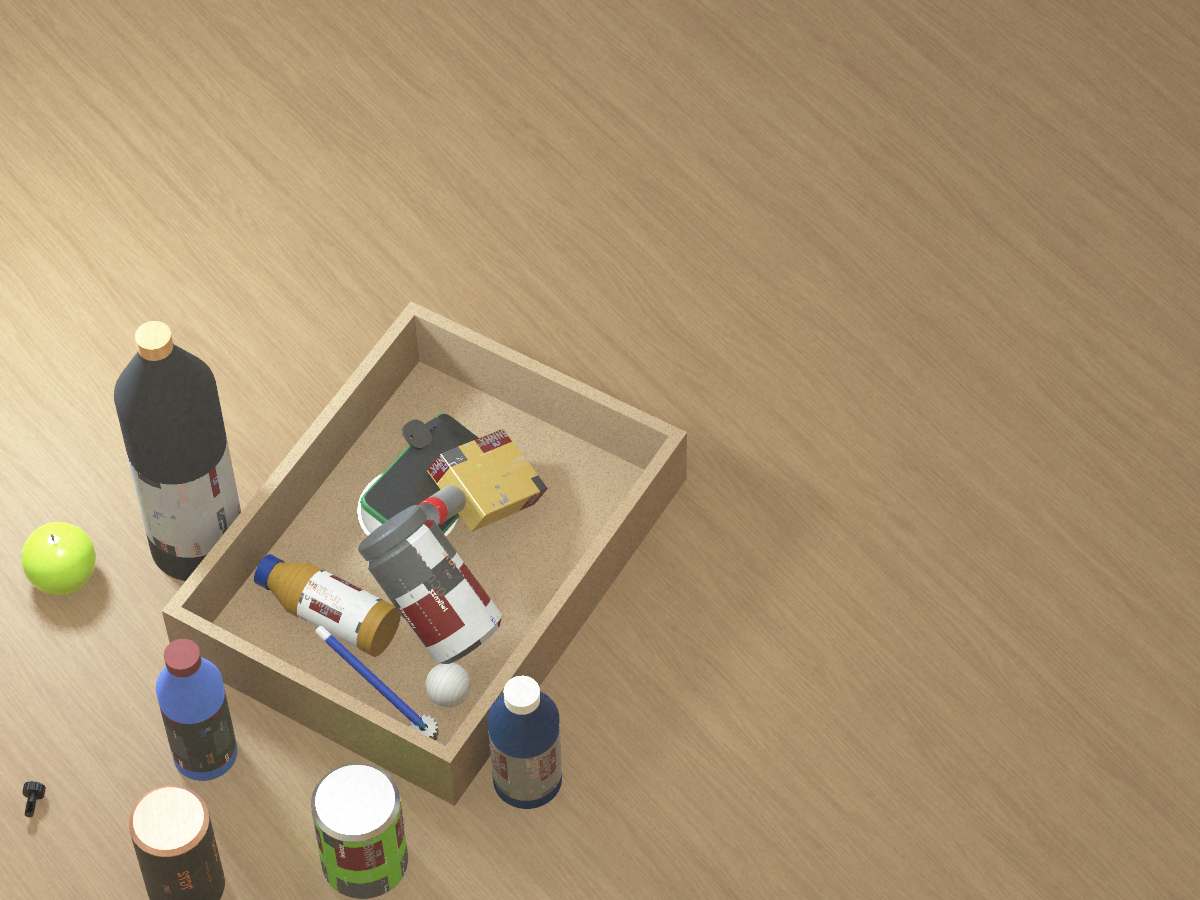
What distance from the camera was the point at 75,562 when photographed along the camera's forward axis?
274.6 cm

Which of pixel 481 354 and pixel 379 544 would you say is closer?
pixel 379 544

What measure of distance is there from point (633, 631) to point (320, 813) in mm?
372

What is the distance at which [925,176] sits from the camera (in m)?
3.06

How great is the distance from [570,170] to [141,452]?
0.63m

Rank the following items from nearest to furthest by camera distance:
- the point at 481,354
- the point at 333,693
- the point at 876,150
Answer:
the point at 333,693 → the point at 481,354 → the point at 876,150

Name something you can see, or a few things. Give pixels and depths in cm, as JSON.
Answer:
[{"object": "battery", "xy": [444, 504], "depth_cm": 273.0}, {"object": "box", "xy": [489, 478], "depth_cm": 278.2}]

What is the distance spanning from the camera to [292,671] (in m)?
2.65

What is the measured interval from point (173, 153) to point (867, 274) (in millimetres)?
710

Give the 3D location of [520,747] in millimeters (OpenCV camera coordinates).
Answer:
(-67, 249, 2567)

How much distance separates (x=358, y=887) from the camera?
2.58 meters

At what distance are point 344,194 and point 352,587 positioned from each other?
1.642ft

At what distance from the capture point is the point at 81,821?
2.65m

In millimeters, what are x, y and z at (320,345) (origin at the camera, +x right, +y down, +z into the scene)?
(-269, -101, 2947)

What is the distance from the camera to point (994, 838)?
2.63m

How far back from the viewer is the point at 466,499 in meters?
2.76

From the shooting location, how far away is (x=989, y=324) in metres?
2.95
